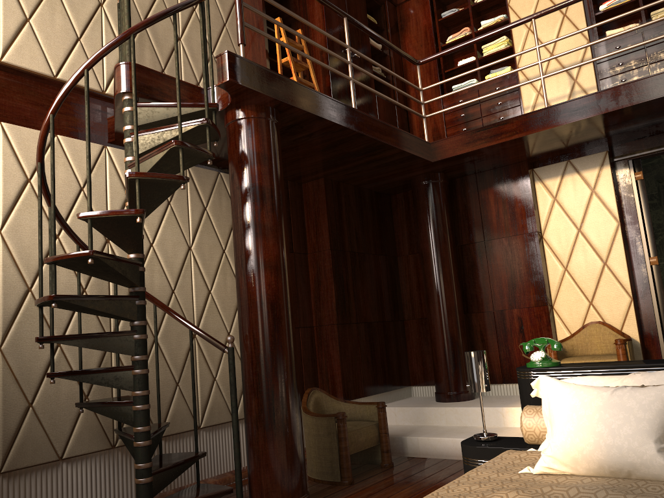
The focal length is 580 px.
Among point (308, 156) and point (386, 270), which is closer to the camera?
point (308, 156)

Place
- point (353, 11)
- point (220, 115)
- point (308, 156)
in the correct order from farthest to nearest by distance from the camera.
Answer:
1. point (353, 11)
2. point (308, 156)
3. point (220, 115)

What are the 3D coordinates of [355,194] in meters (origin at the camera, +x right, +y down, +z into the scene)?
(0.20, -0.48, 5.11)

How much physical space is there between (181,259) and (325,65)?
1573 millimetres

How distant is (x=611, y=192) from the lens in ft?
14.8

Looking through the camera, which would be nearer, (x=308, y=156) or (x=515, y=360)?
(x=308, y=156)

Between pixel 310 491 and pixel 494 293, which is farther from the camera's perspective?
pixel 494 293

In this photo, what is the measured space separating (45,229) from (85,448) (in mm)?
1197

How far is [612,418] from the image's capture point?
1725mm

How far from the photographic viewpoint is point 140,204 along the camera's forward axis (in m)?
2.52

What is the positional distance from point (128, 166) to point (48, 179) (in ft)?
1.89

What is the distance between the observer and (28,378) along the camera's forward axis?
2.91m

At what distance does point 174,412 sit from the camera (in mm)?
3548

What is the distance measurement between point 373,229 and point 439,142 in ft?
3.47

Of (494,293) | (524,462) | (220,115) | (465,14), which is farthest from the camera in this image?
(465,14)

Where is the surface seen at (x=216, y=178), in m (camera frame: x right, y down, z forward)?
(-0.84, -0.51, 4.18)

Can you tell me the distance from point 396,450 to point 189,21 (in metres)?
3.46

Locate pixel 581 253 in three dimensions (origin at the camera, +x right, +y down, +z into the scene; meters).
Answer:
(1.99, 0.04, 4.60)

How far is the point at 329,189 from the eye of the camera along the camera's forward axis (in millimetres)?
4822

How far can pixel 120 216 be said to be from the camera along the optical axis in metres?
2.48

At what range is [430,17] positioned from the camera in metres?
5.65

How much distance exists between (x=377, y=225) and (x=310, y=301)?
106 centimetres

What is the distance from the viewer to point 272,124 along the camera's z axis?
3.27 metres
